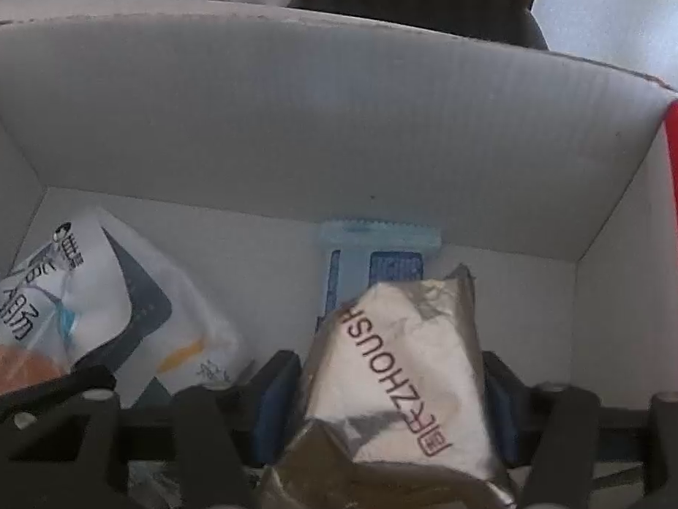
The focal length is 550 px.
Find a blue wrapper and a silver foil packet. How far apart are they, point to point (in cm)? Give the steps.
Blue wrapper: at (379, 247), depth: about 22.0 cm
Silver foil packet: at (401, 380), depth: about 11.1 cm
Gap across the image: about 2.6 cm
Depth gap = 22.0 - 11.1 = 10.9 cm
Distance = sqrt(gap across the image^2 + depth gap^2) = sqrt(2.6^2 + 10.9^2) = 11.2 cm
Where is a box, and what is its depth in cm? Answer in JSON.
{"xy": [292, 116], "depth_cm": 18.4}
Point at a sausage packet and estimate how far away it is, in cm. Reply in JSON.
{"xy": [35, 313], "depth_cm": 15.5}
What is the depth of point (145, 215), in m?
0.243
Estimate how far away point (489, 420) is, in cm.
10.6
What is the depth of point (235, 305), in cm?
22.2
